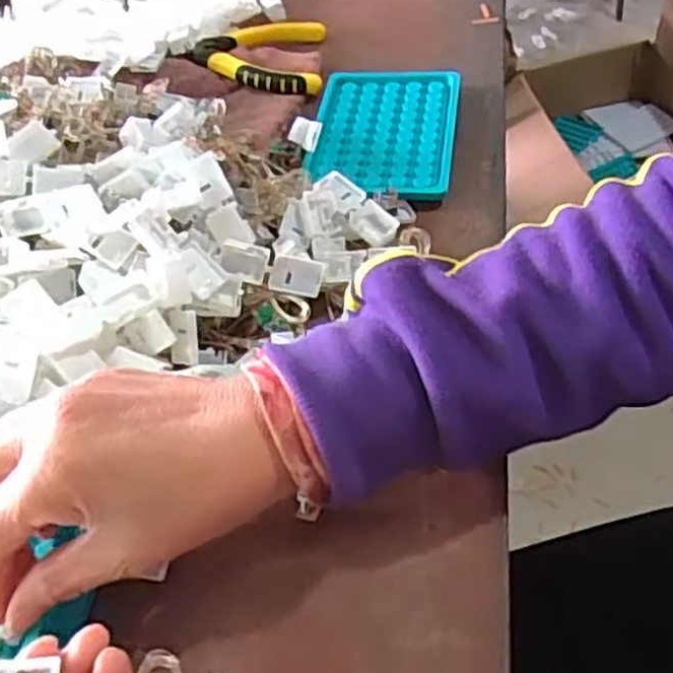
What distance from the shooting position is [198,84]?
57.7cm

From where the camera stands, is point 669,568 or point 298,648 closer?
point 298,648

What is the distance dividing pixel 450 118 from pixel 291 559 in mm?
307

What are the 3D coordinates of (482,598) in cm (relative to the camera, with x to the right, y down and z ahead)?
(6.0, 10.4, 34.0)

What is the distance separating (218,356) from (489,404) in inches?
6.64

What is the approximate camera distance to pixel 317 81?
568 mm

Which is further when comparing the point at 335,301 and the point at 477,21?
the point at 477,21

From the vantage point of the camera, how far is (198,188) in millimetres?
421

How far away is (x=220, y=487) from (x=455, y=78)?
36.8cm

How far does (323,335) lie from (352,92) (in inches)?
11.76

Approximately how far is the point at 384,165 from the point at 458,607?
273mm

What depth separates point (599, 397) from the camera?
0.332 m

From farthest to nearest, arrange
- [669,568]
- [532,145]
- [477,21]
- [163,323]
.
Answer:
[532,145] > [477,21] > [669,568] > [163,323]

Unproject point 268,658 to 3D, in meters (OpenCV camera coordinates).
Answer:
(-0.026, 0.123, 0.338)

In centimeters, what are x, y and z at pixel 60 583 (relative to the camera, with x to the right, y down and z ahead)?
(-9.8, 8.6, 31.0)

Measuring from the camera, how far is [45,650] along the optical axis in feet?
0.878

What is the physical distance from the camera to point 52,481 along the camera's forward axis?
0.281 metres

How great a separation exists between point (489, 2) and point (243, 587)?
0.503 metres

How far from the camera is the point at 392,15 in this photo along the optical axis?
2.156 feet

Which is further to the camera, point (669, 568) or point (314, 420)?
point (669, 568)

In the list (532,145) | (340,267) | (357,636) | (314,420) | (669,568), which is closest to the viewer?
(314,420)

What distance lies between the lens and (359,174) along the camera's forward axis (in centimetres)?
50.3

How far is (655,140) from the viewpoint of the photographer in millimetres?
1478
